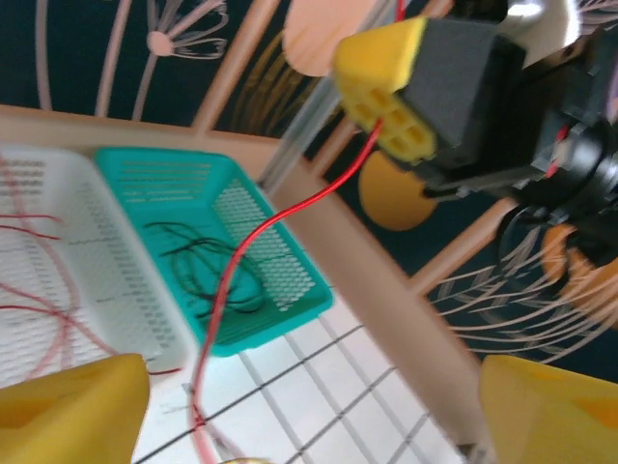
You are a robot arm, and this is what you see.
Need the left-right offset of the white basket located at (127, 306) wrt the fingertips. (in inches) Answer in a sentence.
In the left-right direction, the white basket located at (127, 306) is displaced from the claw by 8.6 inches left.
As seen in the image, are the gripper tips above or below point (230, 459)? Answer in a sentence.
In the image, the gripper tips are above point (230, 459).
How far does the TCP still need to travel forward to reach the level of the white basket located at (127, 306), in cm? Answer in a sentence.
Looking down the gripper's axis, the fingertips are behind the white basket located at (127, 306) by 29.8 centimeters.
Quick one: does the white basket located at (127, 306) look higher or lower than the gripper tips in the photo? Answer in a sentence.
The white basket located at (127, 306) is higher in the photo.
